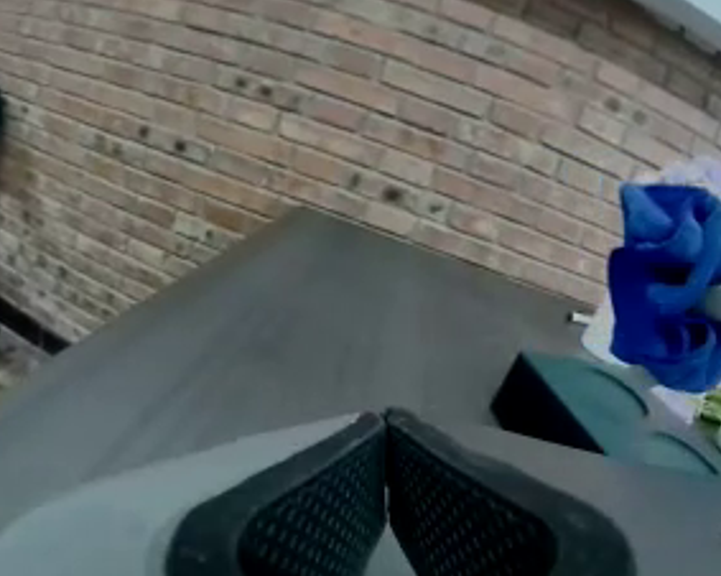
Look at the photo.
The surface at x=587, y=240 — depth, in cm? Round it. Close to 78 centimeters.
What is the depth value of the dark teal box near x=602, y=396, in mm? Estimated at 306 millimeters.
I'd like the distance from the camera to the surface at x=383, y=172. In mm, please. Somewhere near 776 millimeters.
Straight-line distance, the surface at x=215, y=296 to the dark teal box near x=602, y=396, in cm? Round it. My estimate is 38 centimeters.
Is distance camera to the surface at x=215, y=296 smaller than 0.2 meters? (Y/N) N
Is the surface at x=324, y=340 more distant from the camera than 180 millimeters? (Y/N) Y
